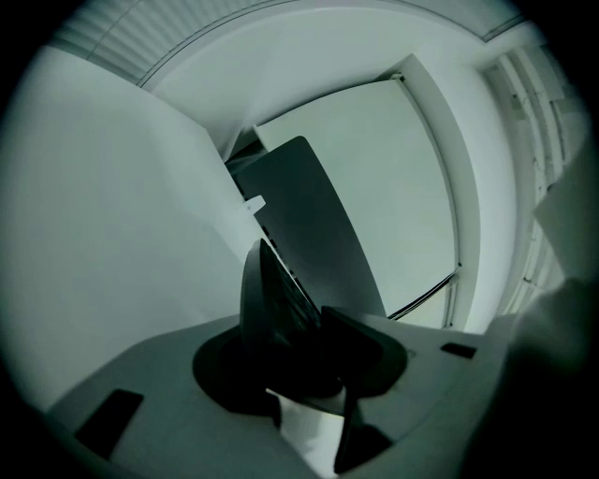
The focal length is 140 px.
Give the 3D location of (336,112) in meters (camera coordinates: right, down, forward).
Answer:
(0.162, -0.533, 0.467)

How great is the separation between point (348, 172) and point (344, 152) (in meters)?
0.088

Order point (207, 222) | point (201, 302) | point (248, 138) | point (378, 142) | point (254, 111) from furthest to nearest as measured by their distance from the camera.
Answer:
point (248, 138)
point (378, 142)
point (254, 111)
point (207, 222)
point (201, 302)

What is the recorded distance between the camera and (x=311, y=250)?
433 mm

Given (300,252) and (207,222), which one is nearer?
(207,222)

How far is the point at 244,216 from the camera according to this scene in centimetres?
36.7

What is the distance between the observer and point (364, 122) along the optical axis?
0.475 meters

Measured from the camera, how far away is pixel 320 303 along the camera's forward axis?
1.597ft

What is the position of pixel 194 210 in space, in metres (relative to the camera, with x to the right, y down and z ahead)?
(-0.168, -0.047, 0.197)

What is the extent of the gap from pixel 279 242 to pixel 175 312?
33.9 centimetres

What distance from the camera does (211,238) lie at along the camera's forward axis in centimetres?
20.9

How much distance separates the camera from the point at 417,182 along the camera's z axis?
53.9 centimetres

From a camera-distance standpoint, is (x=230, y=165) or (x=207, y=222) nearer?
(x=207, y=222)

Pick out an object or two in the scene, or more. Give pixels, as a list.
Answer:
- keyboard [276, 300]

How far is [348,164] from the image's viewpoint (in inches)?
20.73

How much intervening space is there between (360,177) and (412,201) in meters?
0.299

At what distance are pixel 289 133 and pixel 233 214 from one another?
42.9cm

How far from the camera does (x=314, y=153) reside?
359 mm
